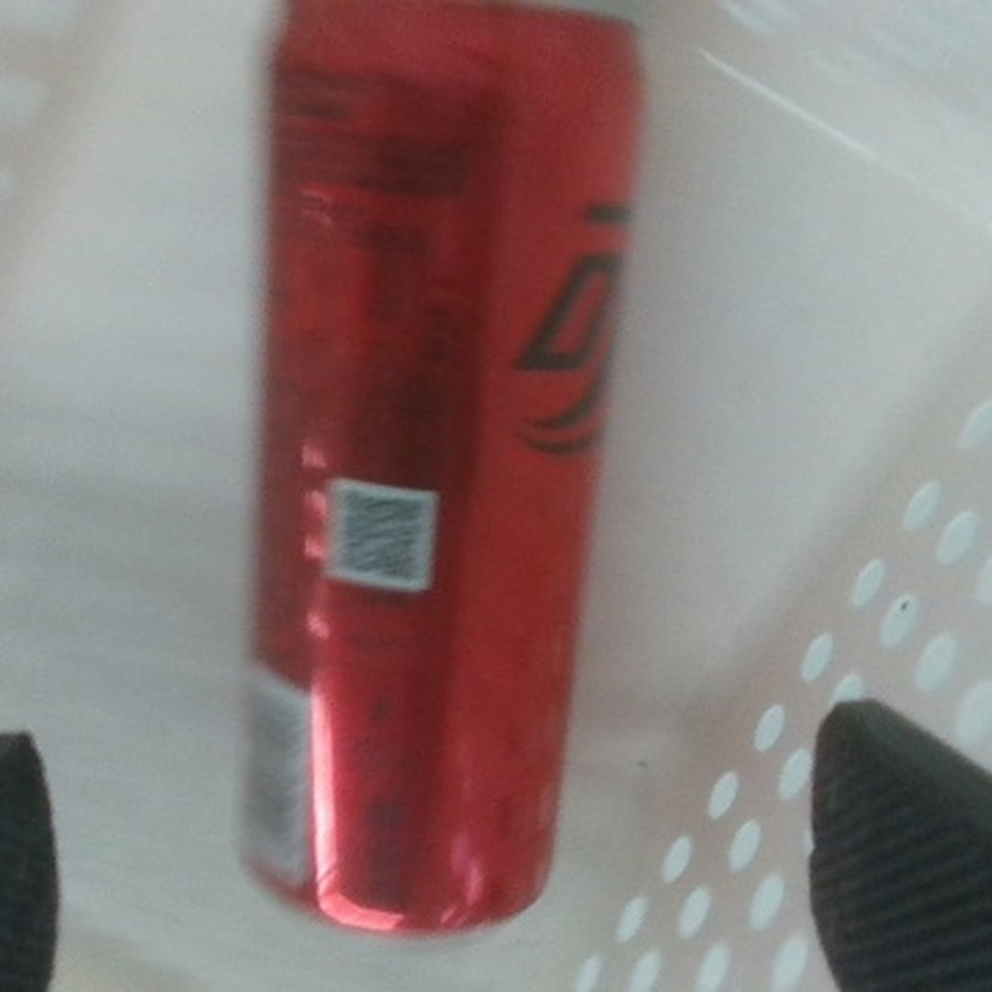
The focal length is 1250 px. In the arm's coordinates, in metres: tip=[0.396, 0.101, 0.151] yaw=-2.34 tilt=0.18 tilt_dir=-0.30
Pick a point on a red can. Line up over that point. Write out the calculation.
Red can: pixel (420, 808)
Spot straight below the gripper: (473, 597)
Offset right in the image ≈ -0.009 m
Offset up in the image ≈ -0.037 m
Image right, in the arm's axes = (cos(yaw), sin(yaw)) = (cos(-2.34), sin(-2.34)) = (-0.696, -0.718)
Image up, in the arm's axes = (-sin(yaw), cos(yaw)) = (0.718, -0.696)
Move = offset right · image right + offset up · image up = -0.009 · (-0.696, -0.718) + (-0.037) · (0.718, -0.696) = (-0.020, 0.032) m
Target = tip + move = (0.396, 0.101) + (-0.020, 0.032) = (0.376, 0.133) m
Distance to move = √((-0.020)² + 0.032²) = 0.038 m
Already lined up (within 0.02 m)? 0.038 ≥ 0.02, so no
